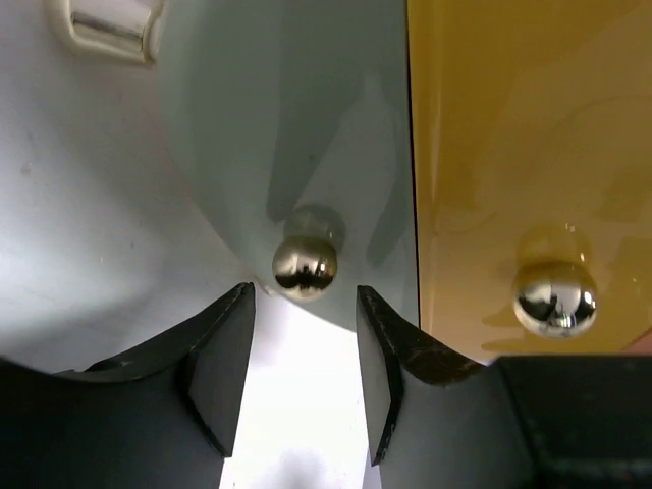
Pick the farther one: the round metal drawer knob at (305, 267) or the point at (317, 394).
The point at (317, 394)

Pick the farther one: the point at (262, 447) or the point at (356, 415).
The point at (356, 415)

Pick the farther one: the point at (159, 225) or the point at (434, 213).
The point at (159, 225)

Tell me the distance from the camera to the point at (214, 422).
97 mm

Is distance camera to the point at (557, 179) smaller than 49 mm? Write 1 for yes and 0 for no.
0

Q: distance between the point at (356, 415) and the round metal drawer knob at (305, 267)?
483 mm

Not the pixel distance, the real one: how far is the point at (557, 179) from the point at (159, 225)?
133 mm

